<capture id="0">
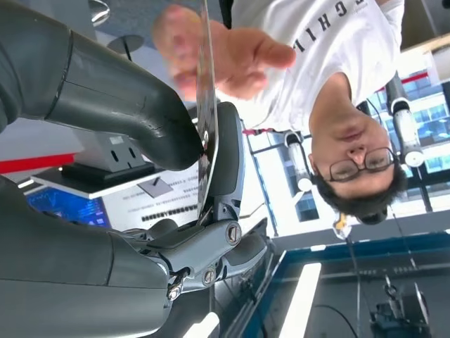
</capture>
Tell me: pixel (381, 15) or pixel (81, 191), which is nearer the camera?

Pixel (381, 15), by the look of it.

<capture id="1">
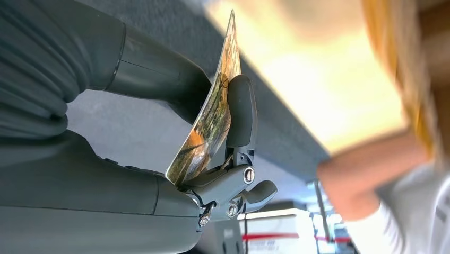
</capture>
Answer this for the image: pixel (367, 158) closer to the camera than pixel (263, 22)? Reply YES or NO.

NO

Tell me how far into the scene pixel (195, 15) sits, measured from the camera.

It's 103.0 cm away.

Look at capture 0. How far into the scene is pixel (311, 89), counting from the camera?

The camera is 71.3 cm from pixel (311, 89).

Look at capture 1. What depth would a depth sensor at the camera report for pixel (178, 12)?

Approximately 101.4 cm.

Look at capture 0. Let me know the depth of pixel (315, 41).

Approximately 71.1 cm.

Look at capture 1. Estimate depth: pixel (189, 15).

That's 103.2 cm.

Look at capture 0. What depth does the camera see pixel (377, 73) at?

The depth is 75.1 cm.

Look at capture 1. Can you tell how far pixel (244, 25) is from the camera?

20.1 cm from the camera.

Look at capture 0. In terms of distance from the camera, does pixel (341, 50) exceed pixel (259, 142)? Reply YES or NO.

NO

